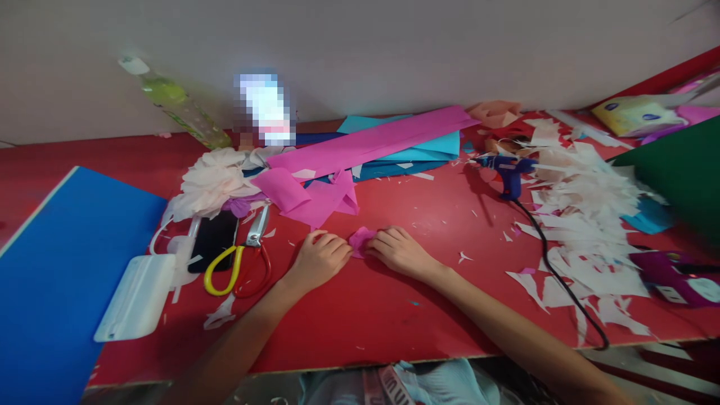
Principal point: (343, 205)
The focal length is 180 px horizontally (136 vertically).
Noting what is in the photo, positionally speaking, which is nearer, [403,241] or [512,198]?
[403,241]

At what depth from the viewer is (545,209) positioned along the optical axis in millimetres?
361

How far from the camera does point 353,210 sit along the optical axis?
35.8 centimetres

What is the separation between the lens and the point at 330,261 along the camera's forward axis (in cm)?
26.2

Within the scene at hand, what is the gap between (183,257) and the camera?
32.0cm

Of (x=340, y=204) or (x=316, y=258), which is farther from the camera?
(x=340, y=204)

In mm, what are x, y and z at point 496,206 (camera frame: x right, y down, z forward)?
(319, 4, 367)

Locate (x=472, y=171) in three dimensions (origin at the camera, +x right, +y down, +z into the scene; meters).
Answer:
(0.296, -0.102, 0.405)

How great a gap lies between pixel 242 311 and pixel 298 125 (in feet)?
1.710

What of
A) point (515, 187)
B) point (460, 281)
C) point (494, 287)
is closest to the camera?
point (460, 281)

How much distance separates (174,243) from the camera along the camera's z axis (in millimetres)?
327

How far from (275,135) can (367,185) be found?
0.261 m

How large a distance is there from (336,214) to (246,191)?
7.78 inches

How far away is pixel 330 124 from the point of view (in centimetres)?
44.2

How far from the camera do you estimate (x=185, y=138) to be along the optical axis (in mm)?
488

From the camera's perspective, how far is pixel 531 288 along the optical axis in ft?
0.961

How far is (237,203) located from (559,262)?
0.621m

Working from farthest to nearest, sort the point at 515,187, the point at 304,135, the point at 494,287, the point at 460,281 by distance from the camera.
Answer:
the point at 304,135, the point at 515,187, the point at 494,287, the point at 460,281

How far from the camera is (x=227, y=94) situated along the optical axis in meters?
0.364

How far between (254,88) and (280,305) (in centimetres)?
55.1

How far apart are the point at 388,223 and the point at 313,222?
0.147 metres

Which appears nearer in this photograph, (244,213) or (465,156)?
(244,213)

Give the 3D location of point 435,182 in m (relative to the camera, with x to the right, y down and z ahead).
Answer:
(0.205, -0.067, 0.393)
